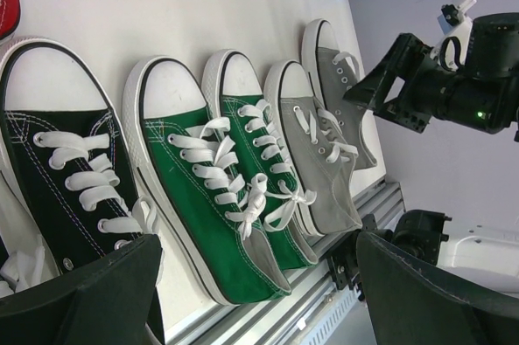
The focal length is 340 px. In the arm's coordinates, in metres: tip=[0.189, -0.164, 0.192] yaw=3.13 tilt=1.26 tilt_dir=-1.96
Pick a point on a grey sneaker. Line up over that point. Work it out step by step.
Grey sneaker: at (333, 75)
Going straight down, the gripper lands at: (86, 255)
Gap right in the picture ≈ 0.313 m
Gap up in the picture ≈ 0.282 m
Picture right, in the arm's axes = (cos(yaw), sin(yaw)) = (cos(3.13), sin(3.13)) = (-1.000, 0.012)
Picture up, in the arm's axes = (-sin(yaw), cos(yaw)) = (-0.012, -1.000)
Move = gap right × picture right + gap up × picture up = 0.313 × (-1.000, 0.012) + 0.282 × (-0.012, -1.000) = (-0.316, -0.278) m
Goal = tip + move = (0.189, -0.164) + (-0.316, -0.278) = (-0.127, -0.442) m
Length of the move = √((-0.316)² + (-0.278)²) = 0.421 m
Lined up before the move (within 0.02 m)? 0.421 ≥ 0.02, so no
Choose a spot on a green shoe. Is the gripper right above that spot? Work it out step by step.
Green shoe: at (231, 86)
Going straight down, the gripper lands at: (86, 255)
Gap right in the picture ≈ 0.114 m
Gap up in the picture ≈ 0.181 m
Picture right, in the arm's axes = (cos(yaw), sin(yaw)) = (cos(3.13), sin(3.13)) = (-1.000, 0.012)
Picture up, in the arm's axes = (-sin(yaw), cos(yaw)) = (-0.012, -1.000)
Move = gap right × picture right + gap up × picture up = 0.114 × (-1.000, 0.012) + 0.181 × (-0.012, -1.000) = (-0.116, -0.180) m
Goal = tip + move = (0.189, -0.164) + (-0.116, -0.180) = (0.073, -0.344) m
Length of the move = √((-0.116)² + (-0.180)²) = 0.214 m
Lined up (within 0.02 m)? 0.214 ≥ 0.02, so no
